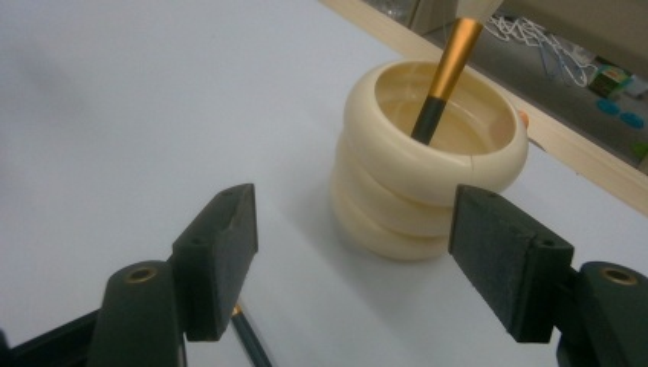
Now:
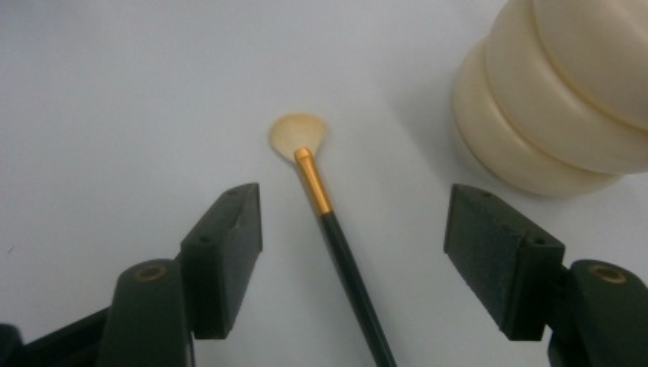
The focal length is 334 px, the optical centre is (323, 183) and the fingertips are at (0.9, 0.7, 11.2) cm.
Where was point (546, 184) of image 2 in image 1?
[407, 251]
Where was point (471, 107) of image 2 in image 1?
[340, 207]
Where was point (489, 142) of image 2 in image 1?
[357, 228]
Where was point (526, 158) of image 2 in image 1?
[384, 236]
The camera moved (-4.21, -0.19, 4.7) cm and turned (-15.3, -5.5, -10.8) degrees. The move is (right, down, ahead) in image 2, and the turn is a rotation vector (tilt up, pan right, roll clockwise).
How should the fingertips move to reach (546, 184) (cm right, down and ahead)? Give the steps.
Same point in image 1: (407, 251)
Lens distortion: small
Corrected for the turn = (407, 251) rotated by (15.3, 5.5, 10.8) degrees = (433, 180)
Parallax in x = 433 - 546 = -113 px
Pixels from centre = 433 - 323 = 110 px
Depth = (focal length * move right - pixels from centre * move ahead) / parallax = (334 * (-4.21) - 110 * 4.7) / (-113) = (-1406.14 - 517) / (-113) = -1923.14 / (-113) = 17.0 cm
Right of the camera ≈ 11.5 cm
Down from the camera ≈ 0.0 cm
From the fingertips = (right, down, depth) - fingertips = (11.5, 0.0, 17.0) - (0.9, 0.7, 11.2) = (10.6, -0.7, 5.8) cm
Between the fingers? no
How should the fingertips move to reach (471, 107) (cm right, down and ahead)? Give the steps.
Same point in image 1: (340, 207)
Lens distortion: small
Corrected for the turn = (340, 207) rotated by (15.3, 5.5, 10.8) degrees = (377, 123)
Parallax in x = 377 - 471 = -94 px
Pixels from centre = 377 - 323 = 54 px
Depth = (focal length * move right - pixels from centre * move ahead) / parallax = (334 * (-4.21) - 54 * 4.7) / (-94) = (-1406.14 - 253.8) / (-94) = -1659.94 / (-94) = 17.7 cm
Right of the camera = (x - centre x) * depth / focal length = (471 - 323) * 17.7 / 334 = 7.8 cm
Down from the camera = (y - centre y) * depth / focal length = (107 - 183) * 17.7 / 334 = -4.0 cm
From the fingertips = (right, down, depth) - fingertips = (7.8, -4.0, 17.7) - (0.9, 0.7, 11.2) = (6.9, -4.7, 6.5) cm
Between the fingers? no
